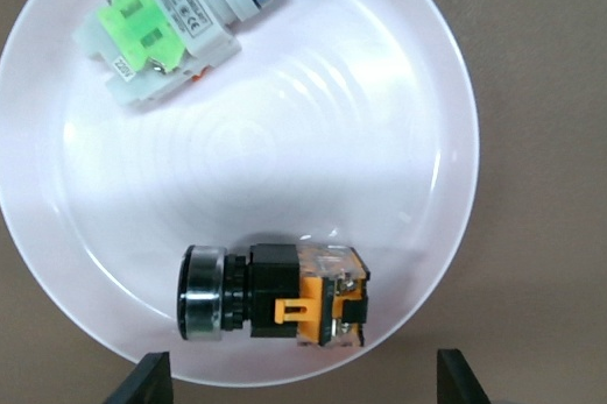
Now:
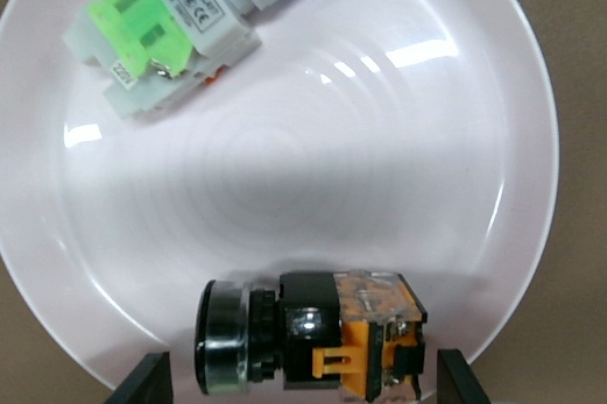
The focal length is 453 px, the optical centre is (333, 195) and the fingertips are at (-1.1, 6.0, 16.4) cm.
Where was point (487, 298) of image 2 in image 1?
[422, 267]
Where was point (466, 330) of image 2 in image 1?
[405, 294]
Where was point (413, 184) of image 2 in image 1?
[364, 173]
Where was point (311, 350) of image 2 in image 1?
[274, 300]
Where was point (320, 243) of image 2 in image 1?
[286, 220]
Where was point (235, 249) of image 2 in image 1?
[214, 225]
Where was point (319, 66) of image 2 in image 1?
[290, 71]
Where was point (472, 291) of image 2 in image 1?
[410, 262]
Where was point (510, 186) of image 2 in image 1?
[442, 177]
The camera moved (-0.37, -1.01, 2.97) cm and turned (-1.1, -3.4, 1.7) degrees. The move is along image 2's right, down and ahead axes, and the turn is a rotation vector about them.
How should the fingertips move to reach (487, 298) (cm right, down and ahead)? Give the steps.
Match in image 1: (422, 267)
Lens distortion: small
Corrected for the turn = (422, 267) rotated by (1.1, 3.4, -1.7) degrees = (452, 256)
Shift in y = 256 − 298 = -42 px
Pixels from centre = 256 − 195 = 61 px
Depth = (focal length × move down − pixels from centre × move ahead) ÷ shift = (453 × (-1.01) − 61 × 2.97) ÷ (-42) = (-457.53 − 181.17) ÷ (-42) = -638.7 ÷ (-42) = 15.2 cm
Right of the camera = (x − centre x) × depth ÷ focal length = (487 − 333) × 15.2 ÷ 453 = 5.2 cm
Down from the camera = (y − centre y) × depth ÷ focal length = (298 − 195) × 15.2 ÷ 453 = 3.5 cm
From the fingertips = (right, down, depth) − fingertips = (5.2, 3.5, 15.2) − (-1.1, 6.0, 16.4) = (6.3, -2.5, -1.2) cm
Between the fingers? no
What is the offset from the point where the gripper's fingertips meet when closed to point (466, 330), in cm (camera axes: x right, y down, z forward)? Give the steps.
Match in image 1: (405, 294)
Lens distortion: small
Corrected for the turn = (405, 294) rotated by (1.1, 3.4, -1.7) degrees = (435, 283)
Shift in y = 283 − 330 = -47 px
Pixels from centre = 283 − 195 = 88 px
Depth = (focal length × move down − pixels from centre × move ahead) ÷ shift = (453 × (-1.01) − 88 × 2.97) ÷ (-47) = (-457.53 − 261.36) ÷ (-47) = -718.89 ÷ (-47) = 15.3 cm
Right of the camera = (x − centre x) × depth ÷ focal length = (466 − 333) × 15.3 ÷ 453 = 4.5 cm
Down from the camera = (y − centre y) × depth ÷ focal length = (330 − 195) × 15.3 ÷ 453 = 4.6 cm
From the fingertips = (right, down, depth) − fingertips = (4.5, 4.6, 15.3) − (-1.1, 6.0, 16.4) = (5.6, -1.4, -1.1) cm
Between the fingers? no
